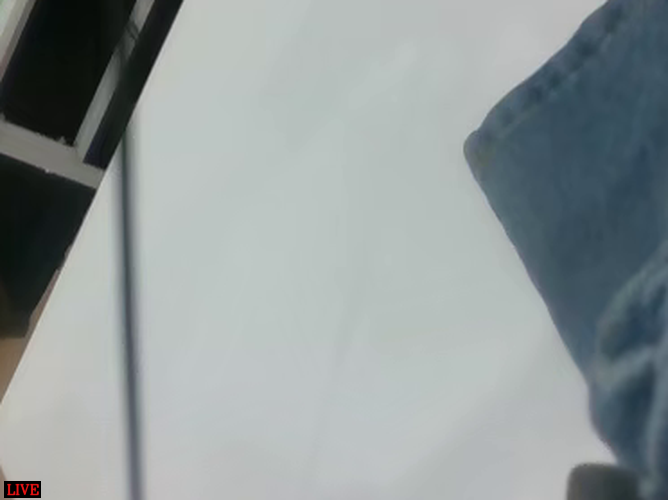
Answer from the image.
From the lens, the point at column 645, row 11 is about 41.5 centimetres away.
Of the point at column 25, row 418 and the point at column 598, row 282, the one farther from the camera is the point at column 25, row 418.
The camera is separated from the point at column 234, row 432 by 56.4 centimetres.
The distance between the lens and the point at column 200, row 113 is 69.0 centimetres.
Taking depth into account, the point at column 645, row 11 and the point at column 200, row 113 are 33.9 centimetres apart.
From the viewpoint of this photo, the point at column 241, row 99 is 65.5 centimetres away.
